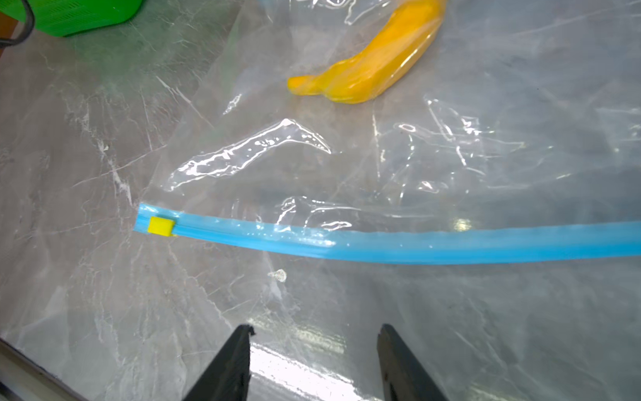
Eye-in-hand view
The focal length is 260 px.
**Camera distance of the zip-top bag at 474,145?**
That's 6.3 inches.

**Camera distance of the surface at 192,194?**
That's 8.8 inches.

**Camera distance of the surface at 158,160?**
That's 9.8 inches.

**Camera distance of the surface at 417,232?**
That's 6.3 inches.

**Camera distance of the surface at 253,96?**
That's 9.0 inches.

**Camera distance of the surface at 165,247?**
That's 8.6 inches.

**Along the viewing direction, how far away is the surface at 452,163?**
Estimated at 6.4 inches.

**how far away is the surface at 91,218 from the camera in this shot**
Its depth is about 10.2 inches.

